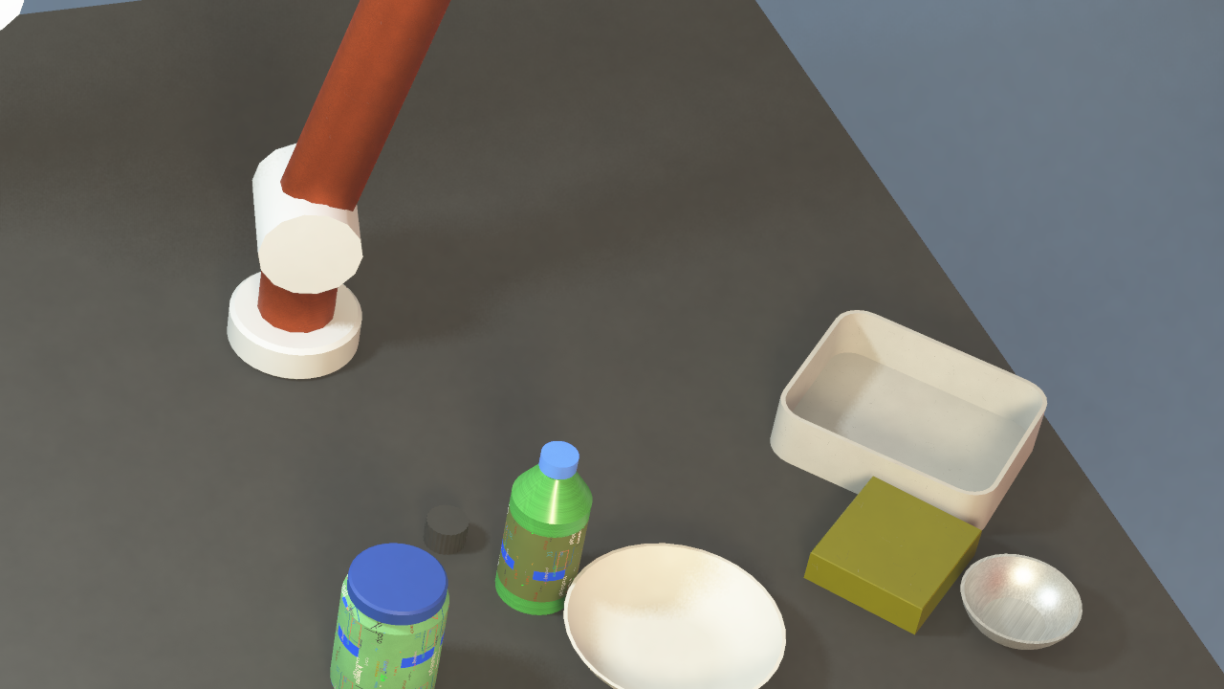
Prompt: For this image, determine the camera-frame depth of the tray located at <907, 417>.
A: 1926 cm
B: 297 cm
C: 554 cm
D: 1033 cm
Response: B

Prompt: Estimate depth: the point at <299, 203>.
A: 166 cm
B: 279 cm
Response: B

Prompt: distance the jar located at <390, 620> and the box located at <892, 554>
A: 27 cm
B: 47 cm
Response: B

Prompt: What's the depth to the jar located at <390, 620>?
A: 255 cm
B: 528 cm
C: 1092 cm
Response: A

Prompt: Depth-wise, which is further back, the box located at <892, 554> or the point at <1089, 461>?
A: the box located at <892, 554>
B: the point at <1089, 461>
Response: B

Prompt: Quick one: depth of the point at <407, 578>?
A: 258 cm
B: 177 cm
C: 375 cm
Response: A

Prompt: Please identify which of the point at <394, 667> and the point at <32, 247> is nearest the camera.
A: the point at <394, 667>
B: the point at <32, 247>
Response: A

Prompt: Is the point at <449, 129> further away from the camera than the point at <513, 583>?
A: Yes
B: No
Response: A

